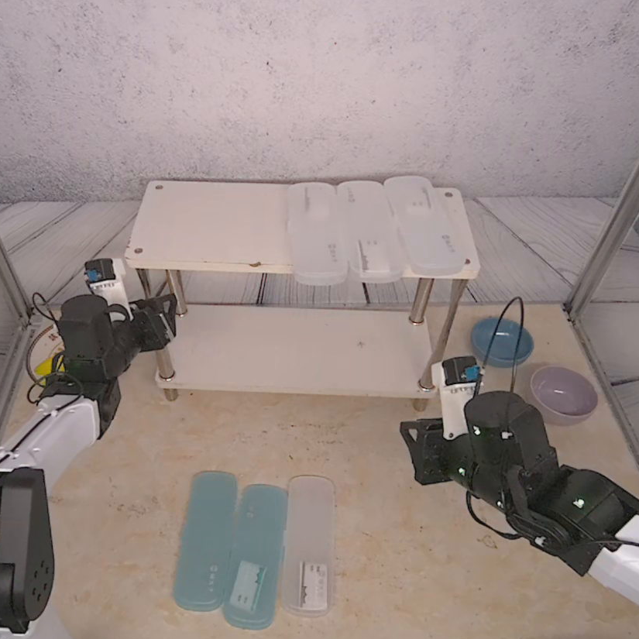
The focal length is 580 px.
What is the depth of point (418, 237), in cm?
82.2
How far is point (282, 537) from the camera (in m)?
0.905
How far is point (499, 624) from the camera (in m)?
0.830
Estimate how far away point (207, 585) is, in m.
0.850
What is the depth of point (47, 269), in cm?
119.9
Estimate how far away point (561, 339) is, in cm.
118.8
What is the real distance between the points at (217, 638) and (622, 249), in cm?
100.6
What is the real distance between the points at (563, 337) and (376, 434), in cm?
47.1
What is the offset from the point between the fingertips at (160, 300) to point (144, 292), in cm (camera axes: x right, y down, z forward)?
-1.8, -1.0, -3.5
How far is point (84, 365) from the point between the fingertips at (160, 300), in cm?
22.4
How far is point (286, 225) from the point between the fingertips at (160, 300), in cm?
23.0
